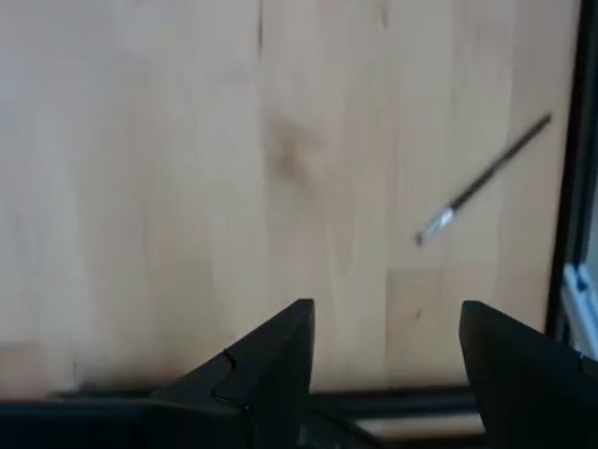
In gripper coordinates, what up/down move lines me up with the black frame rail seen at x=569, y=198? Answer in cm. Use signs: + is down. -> +2.9
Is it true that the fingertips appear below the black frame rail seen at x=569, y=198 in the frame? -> yes
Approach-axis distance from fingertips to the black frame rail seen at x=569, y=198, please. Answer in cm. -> 24.4
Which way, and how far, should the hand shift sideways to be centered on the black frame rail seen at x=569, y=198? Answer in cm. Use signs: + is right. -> +17.0
